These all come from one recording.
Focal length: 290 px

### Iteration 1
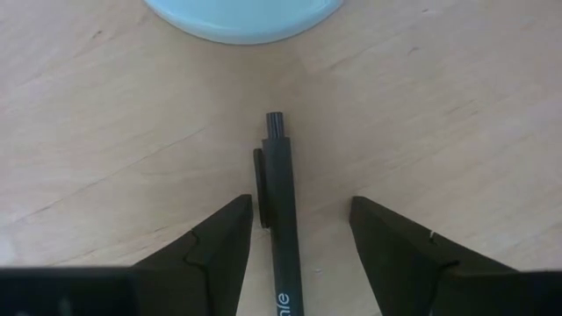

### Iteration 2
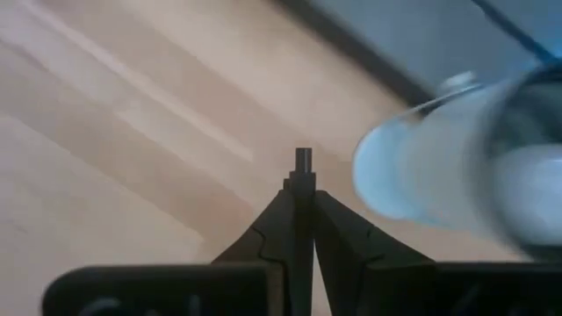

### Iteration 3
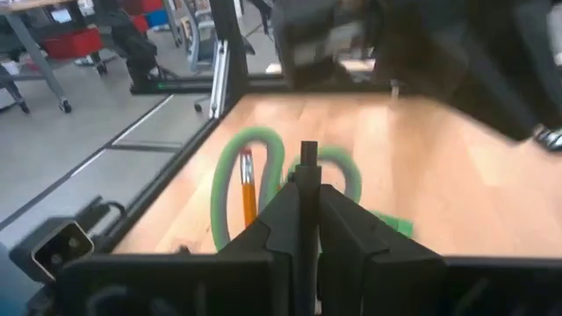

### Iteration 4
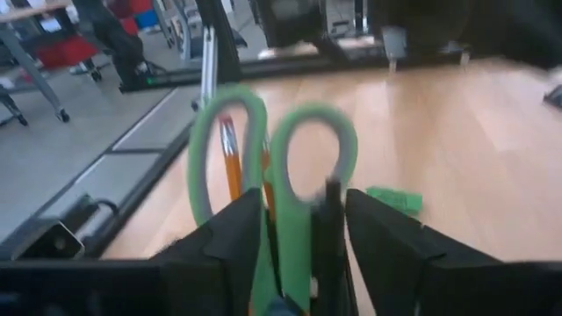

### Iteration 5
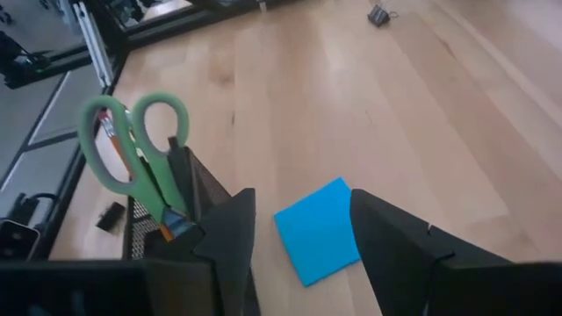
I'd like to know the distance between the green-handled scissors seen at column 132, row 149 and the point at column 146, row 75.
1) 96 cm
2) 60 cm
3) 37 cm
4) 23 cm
3)
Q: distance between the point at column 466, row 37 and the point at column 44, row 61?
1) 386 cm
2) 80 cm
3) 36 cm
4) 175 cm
2)
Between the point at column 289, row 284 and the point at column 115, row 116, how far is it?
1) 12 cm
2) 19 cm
2)
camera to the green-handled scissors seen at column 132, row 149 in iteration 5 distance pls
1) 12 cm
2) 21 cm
2)
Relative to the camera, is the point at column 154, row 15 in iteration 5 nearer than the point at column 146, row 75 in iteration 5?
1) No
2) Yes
1)
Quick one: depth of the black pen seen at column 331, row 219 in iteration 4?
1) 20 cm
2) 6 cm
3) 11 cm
3)
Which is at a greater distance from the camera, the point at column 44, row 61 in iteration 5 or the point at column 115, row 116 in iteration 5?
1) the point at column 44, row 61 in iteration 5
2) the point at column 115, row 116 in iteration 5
1)
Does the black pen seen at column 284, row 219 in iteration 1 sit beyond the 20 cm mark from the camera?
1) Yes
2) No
2)
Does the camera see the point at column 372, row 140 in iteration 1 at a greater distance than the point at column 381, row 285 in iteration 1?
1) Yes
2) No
1)
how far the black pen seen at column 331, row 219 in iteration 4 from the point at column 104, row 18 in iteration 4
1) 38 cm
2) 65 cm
2)
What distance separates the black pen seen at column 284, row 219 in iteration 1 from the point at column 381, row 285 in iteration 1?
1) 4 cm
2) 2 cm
1)
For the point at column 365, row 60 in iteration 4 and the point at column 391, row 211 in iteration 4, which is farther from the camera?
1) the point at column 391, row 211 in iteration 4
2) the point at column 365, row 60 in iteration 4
2)
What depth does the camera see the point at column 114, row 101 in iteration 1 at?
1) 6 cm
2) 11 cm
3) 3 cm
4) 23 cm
2)
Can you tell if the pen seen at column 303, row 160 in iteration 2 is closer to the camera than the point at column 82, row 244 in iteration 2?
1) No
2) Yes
2)
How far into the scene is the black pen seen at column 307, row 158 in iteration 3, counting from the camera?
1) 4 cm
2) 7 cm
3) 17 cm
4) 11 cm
4)
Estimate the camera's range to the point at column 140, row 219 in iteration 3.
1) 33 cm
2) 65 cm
1)
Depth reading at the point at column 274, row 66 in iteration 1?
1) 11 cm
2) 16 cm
1)
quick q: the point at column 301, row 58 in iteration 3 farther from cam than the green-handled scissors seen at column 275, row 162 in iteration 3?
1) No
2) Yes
2)
